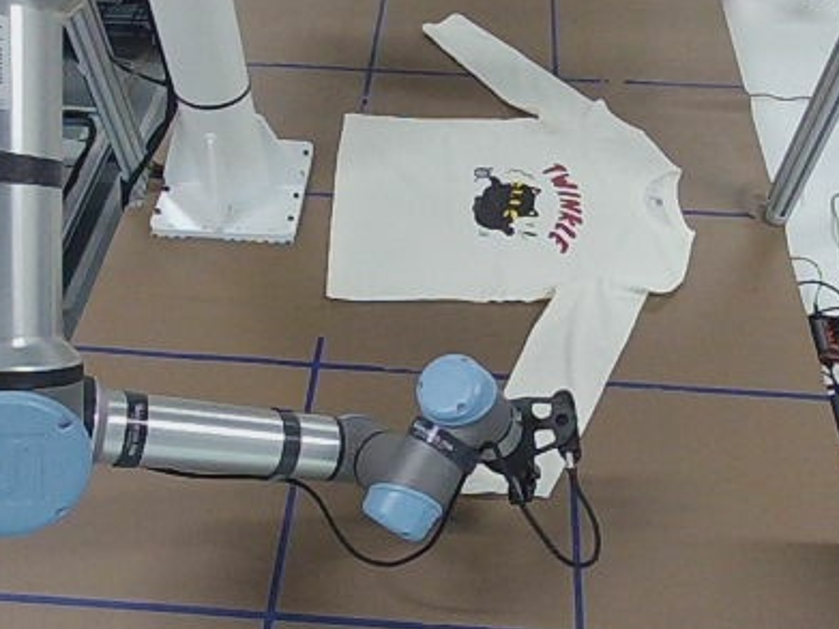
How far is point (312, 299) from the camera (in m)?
1.335
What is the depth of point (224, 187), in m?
1.383
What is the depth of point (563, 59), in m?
1.748
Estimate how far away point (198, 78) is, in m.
1.222
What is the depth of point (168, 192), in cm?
145.9
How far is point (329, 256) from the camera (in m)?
1.389
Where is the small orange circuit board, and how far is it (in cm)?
(829, 329), 138.1 cm
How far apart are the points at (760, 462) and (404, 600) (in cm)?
55.8
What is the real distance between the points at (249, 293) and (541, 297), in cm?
49.2
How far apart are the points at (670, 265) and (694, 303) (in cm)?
8.6
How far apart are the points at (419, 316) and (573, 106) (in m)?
0.659
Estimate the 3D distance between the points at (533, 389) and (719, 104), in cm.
85.0
